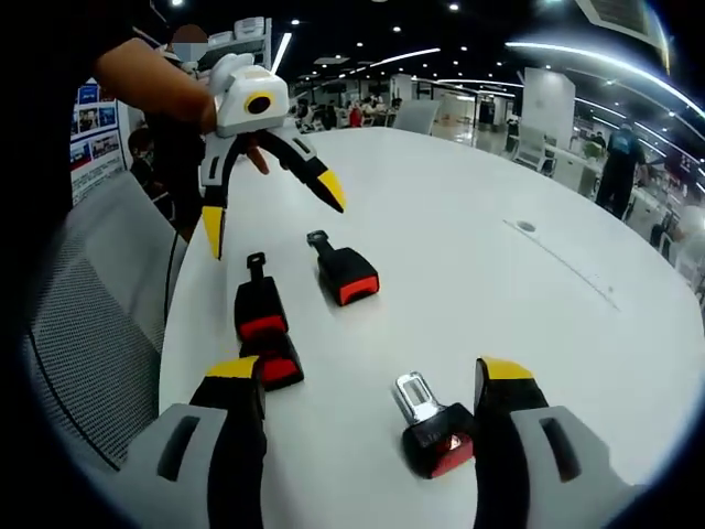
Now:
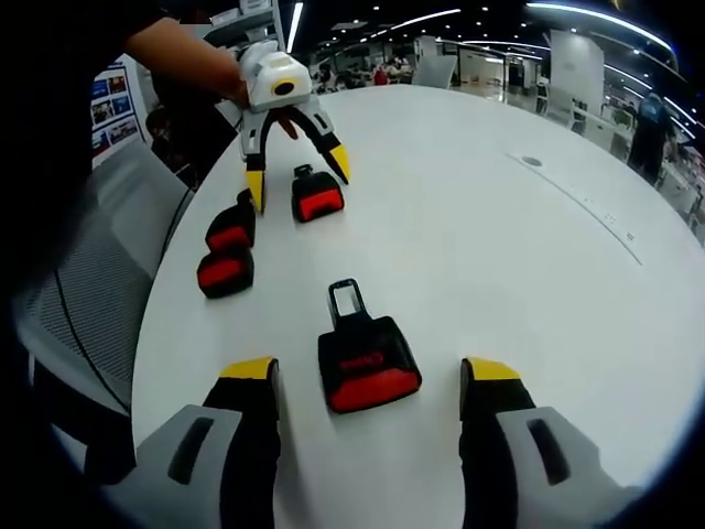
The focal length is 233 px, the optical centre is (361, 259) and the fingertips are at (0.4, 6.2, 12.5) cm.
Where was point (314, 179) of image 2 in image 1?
[341, 257]
